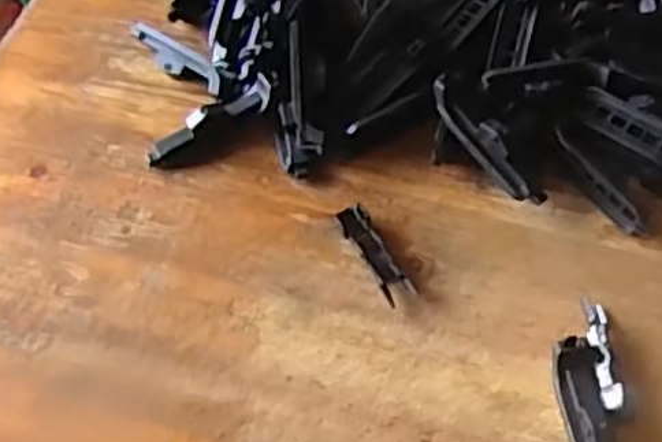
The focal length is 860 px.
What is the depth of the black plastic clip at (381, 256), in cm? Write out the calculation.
Edges: (337, 213), (395, 306)
Actual size: about 5.0 cm
Apparent size = sqrt((395 - 337)^2 + (306 - 213)^2) = 110 px
Distance from the camera = focal length * actual size / apparent size = 860 * 5.0 / 110 = 39.1 cm
